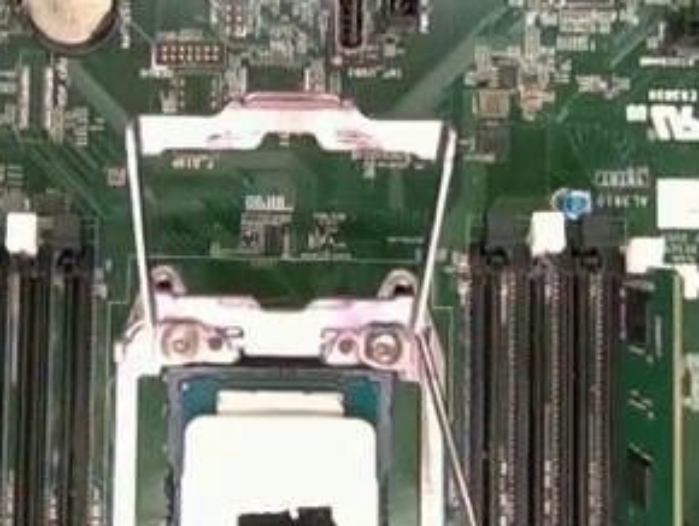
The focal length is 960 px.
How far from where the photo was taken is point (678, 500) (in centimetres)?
20.2

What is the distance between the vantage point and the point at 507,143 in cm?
22.9

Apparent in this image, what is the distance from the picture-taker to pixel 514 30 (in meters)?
0.228

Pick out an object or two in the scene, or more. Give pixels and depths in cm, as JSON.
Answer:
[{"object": "cpu cover", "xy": [295, 117], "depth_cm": 22.2}]

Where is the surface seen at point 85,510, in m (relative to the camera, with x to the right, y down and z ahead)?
(-0.061, 0.057, 0.221)

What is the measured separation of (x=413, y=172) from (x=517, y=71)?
3.4 centimetres

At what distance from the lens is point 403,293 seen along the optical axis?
0.227 meters

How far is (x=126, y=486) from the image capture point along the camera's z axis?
0.222 meters

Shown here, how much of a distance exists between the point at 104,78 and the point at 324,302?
7.3 cm

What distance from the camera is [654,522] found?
0.690 feet

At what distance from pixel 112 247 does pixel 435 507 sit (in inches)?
3.75

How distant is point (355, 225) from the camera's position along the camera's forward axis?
0.226m

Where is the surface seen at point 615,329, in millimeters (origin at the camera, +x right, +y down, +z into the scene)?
(59, 14, 226)

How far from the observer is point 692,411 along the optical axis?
236mm

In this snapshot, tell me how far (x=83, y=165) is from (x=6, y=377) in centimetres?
5.2
